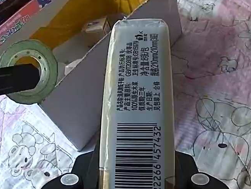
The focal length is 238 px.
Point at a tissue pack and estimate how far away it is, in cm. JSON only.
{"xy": [140, 97], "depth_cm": 8.7}
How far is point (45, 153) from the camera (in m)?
0.35
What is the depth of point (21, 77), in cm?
17.1
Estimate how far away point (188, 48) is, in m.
0.45
